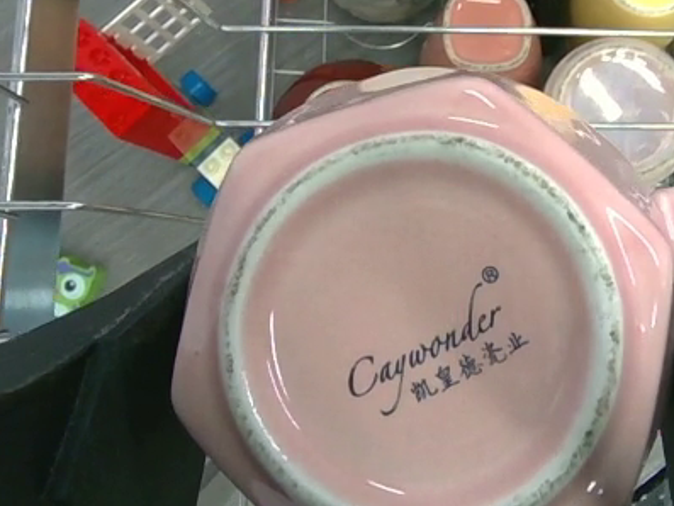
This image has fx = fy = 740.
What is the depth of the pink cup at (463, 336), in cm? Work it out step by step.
Physical size ~ 6.5 cm
Edge pixels: (199, 258), (660, 395)
Size in the image = sqrt((660 - 199)**2 + (395 - 258)**2) = 481 px
Depth = focal length * physical size / size in the image = 740 * 6.5 / 481 = 10.0 cm
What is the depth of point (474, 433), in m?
0.10
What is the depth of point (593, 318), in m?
0.10
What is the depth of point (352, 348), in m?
0.10
